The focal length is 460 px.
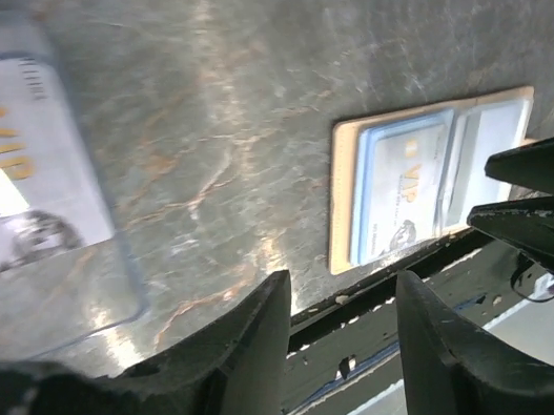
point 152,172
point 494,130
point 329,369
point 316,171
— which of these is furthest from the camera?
point 329,369

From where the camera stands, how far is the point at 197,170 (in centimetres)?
22.3

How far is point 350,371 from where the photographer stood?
1.191 feet

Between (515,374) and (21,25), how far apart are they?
0.18 meters

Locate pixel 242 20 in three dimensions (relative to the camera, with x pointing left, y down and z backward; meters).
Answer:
(0.014, -0.078, -0.198)

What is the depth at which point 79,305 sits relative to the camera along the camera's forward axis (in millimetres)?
234

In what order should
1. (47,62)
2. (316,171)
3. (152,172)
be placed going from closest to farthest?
1. (47,62)
2. (152,172)
3. (316,171)

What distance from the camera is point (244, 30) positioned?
0.20 metres

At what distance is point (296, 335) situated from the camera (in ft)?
1.07

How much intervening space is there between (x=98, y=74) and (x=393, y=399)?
14.83 inches

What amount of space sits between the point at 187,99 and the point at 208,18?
1.35 inches

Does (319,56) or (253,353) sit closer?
(253,353)

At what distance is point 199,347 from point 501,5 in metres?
0.26

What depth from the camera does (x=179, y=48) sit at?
0.19 m

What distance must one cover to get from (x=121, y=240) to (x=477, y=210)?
0.17m

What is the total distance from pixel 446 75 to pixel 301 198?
0.11 metres

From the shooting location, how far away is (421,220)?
296 mm

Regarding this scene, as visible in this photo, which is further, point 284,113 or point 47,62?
point 284,113

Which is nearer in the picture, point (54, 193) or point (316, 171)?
point (54, 193)

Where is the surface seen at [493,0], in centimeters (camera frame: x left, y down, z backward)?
(-12.2, -11.7, -24.4)

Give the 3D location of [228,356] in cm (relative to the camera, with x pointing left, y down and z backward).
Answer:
(0.8, 2.6, -8.0)

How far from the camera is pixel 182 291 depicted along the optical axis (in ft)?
0.84

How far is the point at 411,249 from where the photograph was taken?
32.2cm
